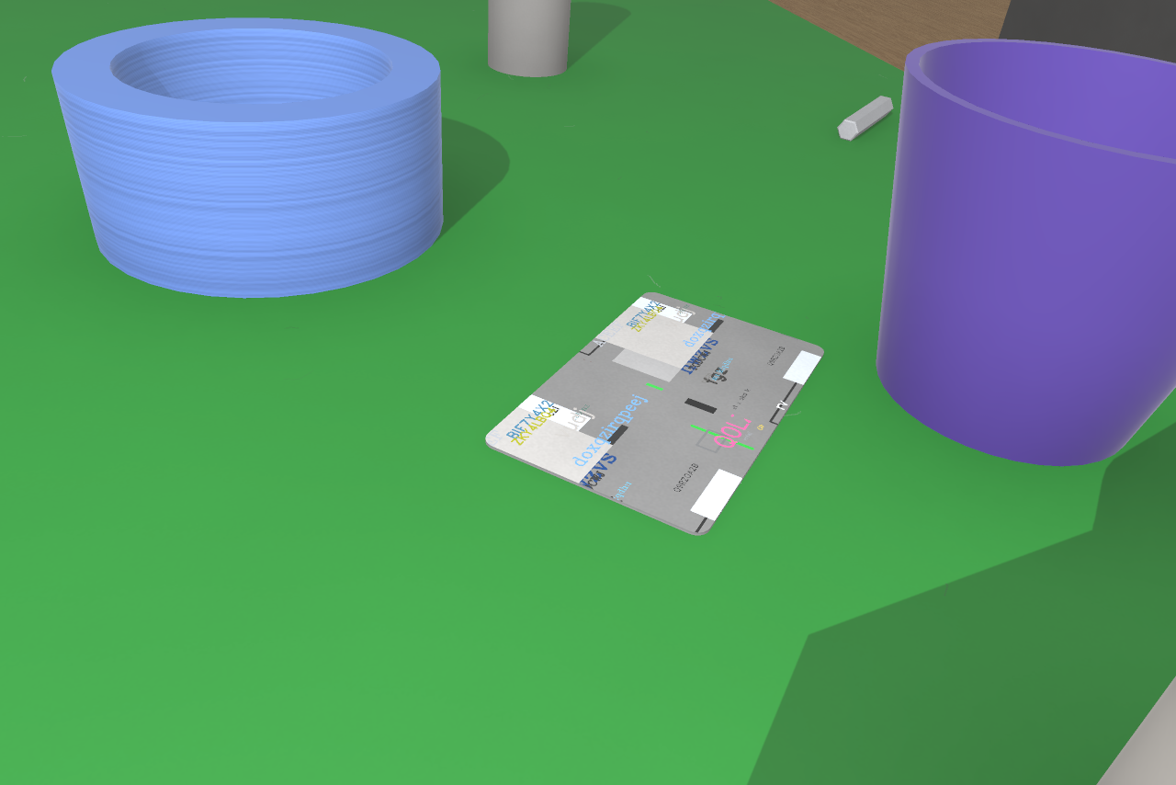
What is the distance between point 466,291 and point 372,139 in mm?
48

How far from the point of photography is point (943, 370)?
7.97 inches

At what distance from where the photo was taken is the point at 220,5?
0.494 meters

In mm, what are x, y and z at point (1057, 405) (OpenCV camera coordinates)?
(102, 3, 192)

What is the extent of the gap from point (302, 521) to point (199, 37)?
183 millimetres

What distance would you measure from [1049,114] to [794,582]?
14.7cm

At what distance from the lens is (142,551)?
0.162 metres

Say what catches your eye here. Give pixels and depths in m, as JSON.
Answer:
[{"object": "card", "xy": [661, 410], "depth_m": 0.210}, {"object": "cup", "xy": [1032, 247], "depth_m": 0.172}]

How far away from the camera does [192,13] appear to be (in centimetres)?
47.6

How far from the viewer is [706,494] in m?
0.186

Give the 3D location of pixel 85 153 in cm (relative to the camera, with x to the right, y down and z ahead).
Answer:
(-13.0, -6.2, 22.8)

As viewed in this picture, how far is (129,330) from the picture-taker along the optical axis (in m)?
0.221

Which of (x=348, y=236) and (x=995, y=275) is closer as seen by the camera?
(x=995, y=275)

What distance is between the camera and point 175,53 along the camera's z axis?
271 millimetres

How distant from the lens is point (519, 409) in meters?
0.206

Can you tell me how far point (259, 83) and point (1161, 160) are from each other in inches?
10.12

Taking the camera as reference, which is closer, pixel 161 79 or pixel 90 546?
pixel 90 546

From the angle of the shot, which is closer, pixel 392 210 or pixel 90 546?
pixel 90 546
